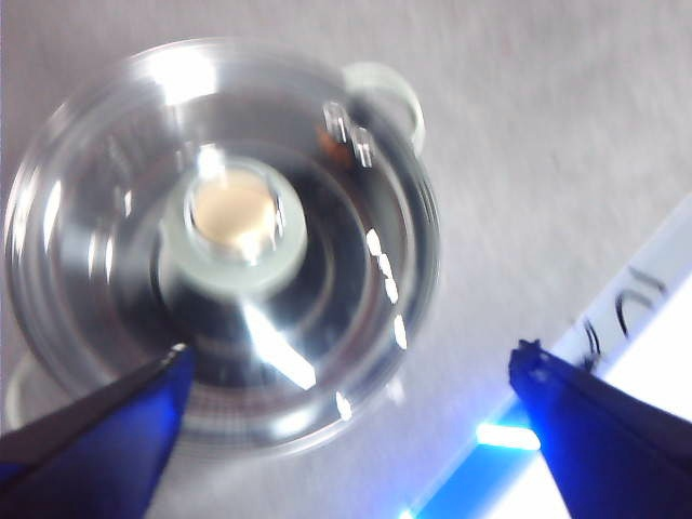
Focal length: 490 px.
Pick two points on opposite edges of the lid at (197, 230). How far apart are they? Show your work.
Real span ~ 24.4 cm
Opposite edges: (23, 162), (419, 317)
Apparent span = sqrt((419 - 23)**2 + (317 - 162)**2) = 425 px
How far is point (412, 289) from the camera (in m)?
0.310
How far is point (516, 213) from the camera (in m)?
0.480
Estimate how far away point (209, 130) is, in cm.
34.1
